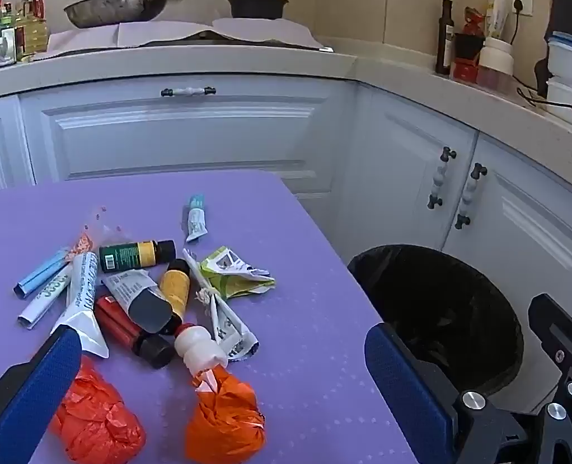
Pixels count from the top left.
Q1. How far is the white bottle @ (198, 346) from where the picture was taken?
(A) 20.0 centimeters
(B) 6.6 centimeters
(C) 11.5 centimeters
(D) 3.8 centimeters
A1. A

Q2. In this photo, does point (218, 359) lie less than 40 centimeters from the point the shot was taken from?
(A) Yes
(B) No
A2. A

Q3. Depth to point (467, 382), please.
(A) 12.0 centimeters
(B) 43.6 centimeters
(C) 22.9 centimeters
(D) 6.3 centimeters
A3. B

Q4. Less than 51 centimeters between the lens and the green wrapper @ (237, 271)?
(A) No
(B) Yes
A4. B

Q5. How far are the white bottle @ (198, 346) and the green wrapper @ (237, 271) from each other?
(A) 7.5 centimeters
(B) 4.7 centimeters
A5. A

Q6. Depth-wise, which is further back, point (348, 121) or point (341, 431)?
(A) point (348, 121)
(B) point (341, 431)
A6. A

